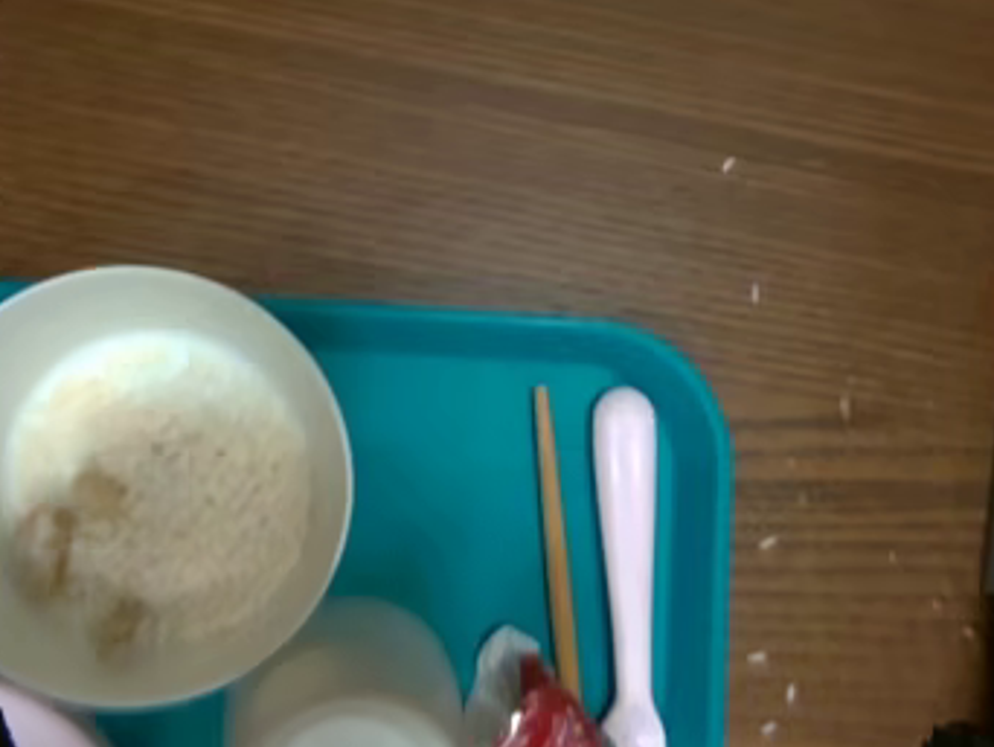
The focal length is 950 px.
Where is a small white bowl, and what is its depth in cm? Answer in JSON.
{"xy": [97, 303], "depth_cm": 27.0}
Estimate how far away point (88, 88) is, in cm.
30.5
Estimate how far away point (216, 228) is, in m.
0.31
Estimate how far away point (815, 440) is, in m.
0.34
